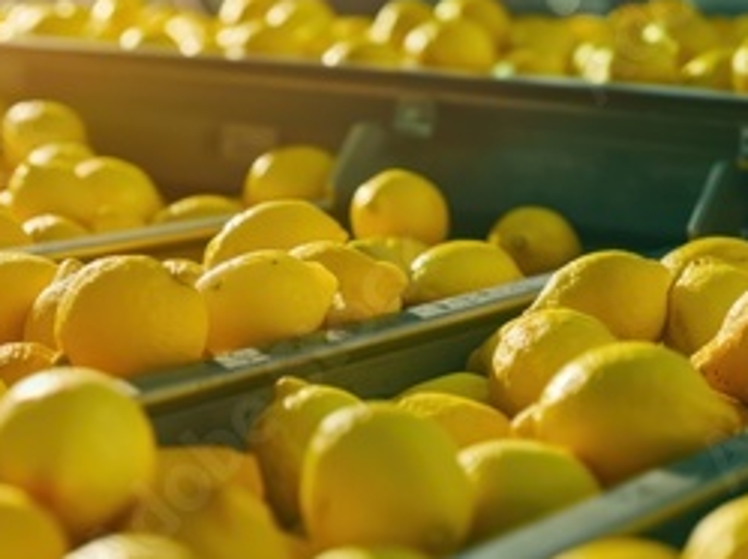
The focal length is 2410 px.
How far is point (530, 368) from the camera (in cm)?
106.1
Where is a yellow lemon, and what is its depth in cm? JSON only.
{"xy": [629, 410], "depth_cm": 94.1}
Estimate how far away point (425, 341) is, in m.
1.169
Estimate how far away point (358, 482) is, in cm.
86.9
